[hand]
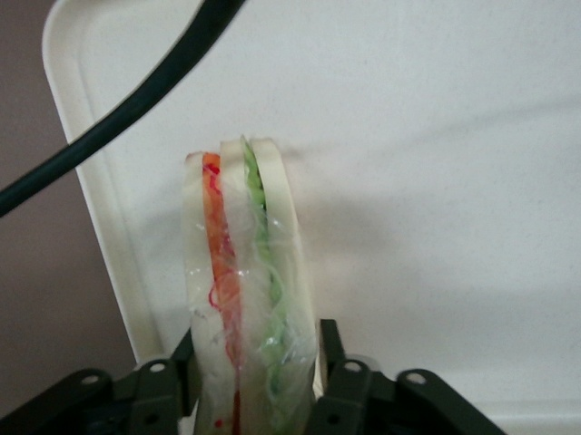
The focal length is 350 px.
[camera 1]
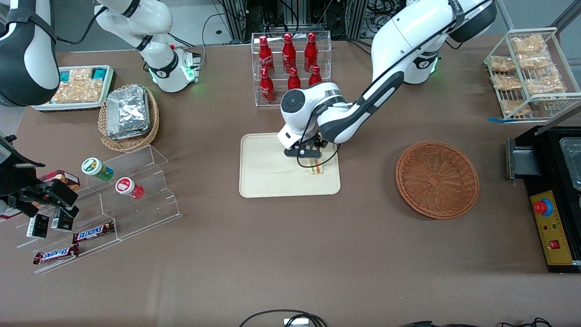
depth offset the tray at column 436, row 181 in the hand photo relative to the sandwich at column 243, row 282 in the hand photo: 0.042 m
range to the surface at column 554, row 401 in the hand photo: 0.188 m
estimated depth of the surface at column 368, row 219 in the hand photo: 0.180 m
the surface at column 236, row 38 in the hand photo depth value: 0.169 m
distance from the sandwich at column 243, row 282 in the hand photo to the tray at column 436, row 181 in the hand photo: 0.106 m
